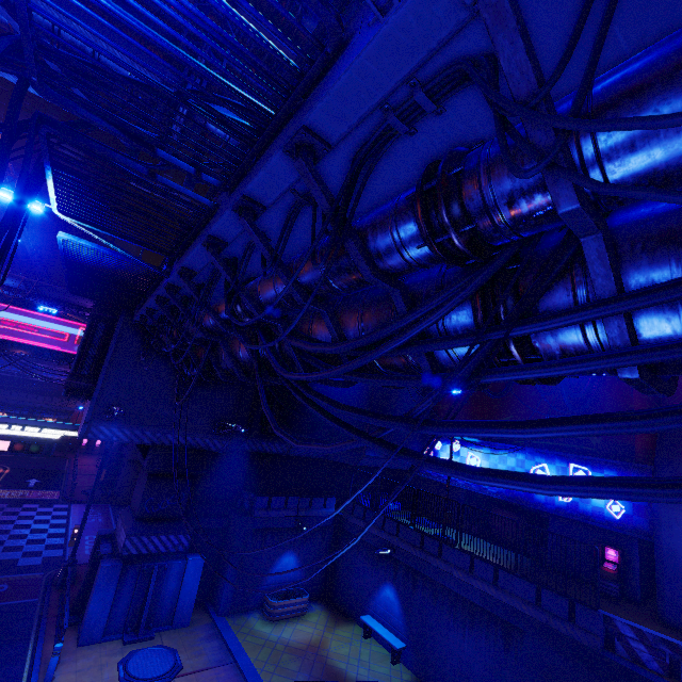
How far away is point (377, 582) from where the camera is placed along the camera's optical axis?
16.8 m

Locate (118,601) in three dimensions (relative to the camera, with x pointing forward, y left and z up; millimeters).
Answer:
(13555, 8832, -10357)

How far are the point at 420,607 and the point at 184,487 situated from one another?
11790 millimetres

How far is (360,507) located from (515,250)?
1898cm

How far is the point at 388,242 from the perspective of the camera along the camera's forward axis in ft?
11.7

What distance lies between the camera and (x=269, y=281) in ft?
18.9

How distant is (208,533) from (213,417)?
6.23m

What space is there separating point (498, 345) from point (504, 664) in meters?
14.7

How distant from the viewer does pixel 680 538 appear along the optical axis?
43.3ft

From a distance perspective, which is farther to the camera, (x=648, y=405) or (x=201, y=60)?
(x=648, y=405)

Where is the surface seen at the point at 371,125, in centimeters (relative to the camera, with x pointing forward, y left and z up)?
(319, -28, 202)

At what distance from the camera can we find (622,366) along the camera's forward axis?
256cm

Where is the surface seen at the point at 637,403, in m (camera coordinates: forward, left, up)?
(17.03, -14.82, -3.11)

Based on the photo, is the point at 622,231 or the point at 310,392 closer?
the point at 622,231

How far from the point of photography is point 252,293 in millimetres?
6332

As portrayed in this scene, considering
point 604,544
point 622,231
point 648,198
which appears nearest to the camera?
point 648,198

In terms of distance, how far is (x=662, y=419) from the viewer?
201 cm

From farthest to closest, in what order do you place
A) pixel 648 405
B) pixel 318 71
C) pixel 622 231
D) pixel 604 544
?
pixel 648 405
pixel 604 544
pixel 318 71
pixel 622 231

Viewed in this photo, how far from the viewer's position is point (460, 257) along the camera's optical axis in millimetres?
3355

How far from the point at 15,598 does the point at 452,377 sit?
2227cm

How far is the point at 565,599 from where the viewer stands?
11.0 meters

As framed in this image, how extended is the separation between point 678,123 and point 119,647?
19598 mm

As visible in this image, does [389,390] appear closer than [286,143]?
No
